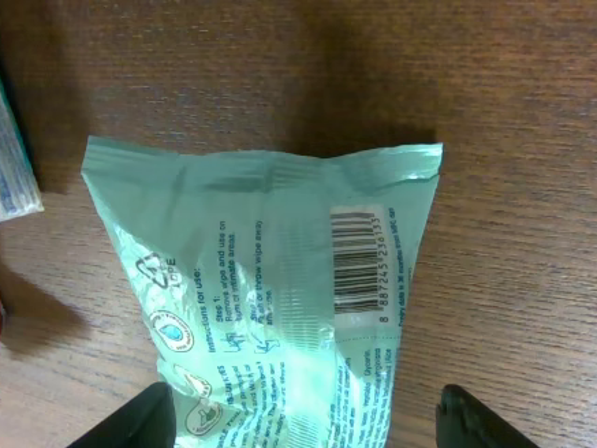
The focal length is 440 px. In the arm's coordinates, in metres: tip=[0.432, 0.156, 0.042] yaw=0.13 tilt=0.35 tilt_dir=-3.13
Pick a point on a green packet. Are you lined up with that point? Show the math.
Green packet: at (267, 238)
Spot straight below the gripper: (314, 383)
Gap right in the picture ≈ -0.013 m
Gap up in the picture ≈ 0.034 m
Picture right, in the arm's axes = (cos(yaw), sin(yaw)) = (cos(0.13), sin(0.13)) = (0.992, 0.130)
Picture up, in the arm's axes = (-sin(yaw), cos(yaw)) = (-0.130, 0.992)
Move = gap right × picture right + gap up × picture up = -0.013 × (0.992, 0.130) + 0.034 × (-0.130, 0.992) = (-0.017, 0.032) m
Target = tip + move = (0.432, 0.156) + (-0.017, 0.032) = (0.415, 0.188) m
Distance to move = √((-0.017)² + 0.032²) = 0.036 m
Lined up (within 0.02 m)? 0.036 ≥ 0.02, so no
